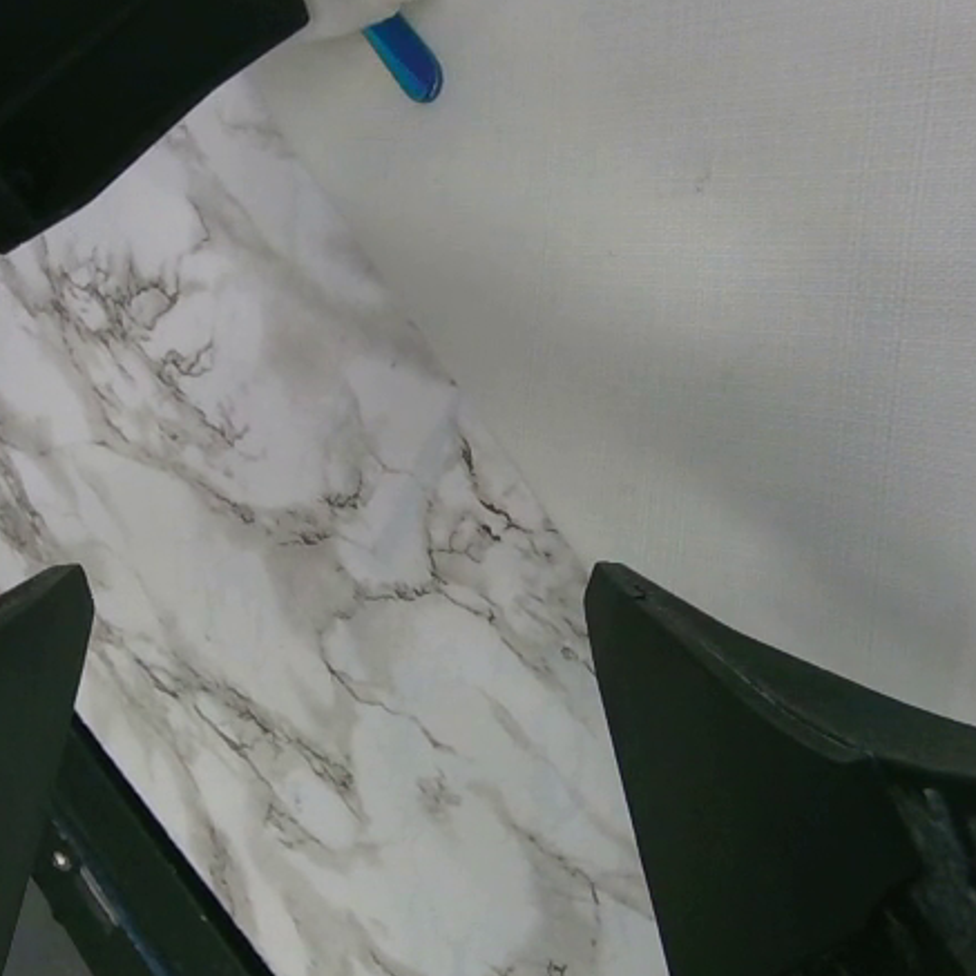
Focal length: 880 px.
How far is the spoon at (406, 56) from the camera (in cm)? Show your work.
Physical span ≈ 2.4 cm
Edges: (381, 21), (436, 97)
Span in the image = √((436 − 381)² + (97 − 21)²) = 94 px
Depth = focal length × physical span / span in the image = 880 × 2.4 / 94 = 22.5 cm
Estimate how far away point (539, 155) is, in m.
0.20
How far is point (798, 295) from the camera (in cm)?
17.2
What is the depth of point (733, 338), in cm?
18.2
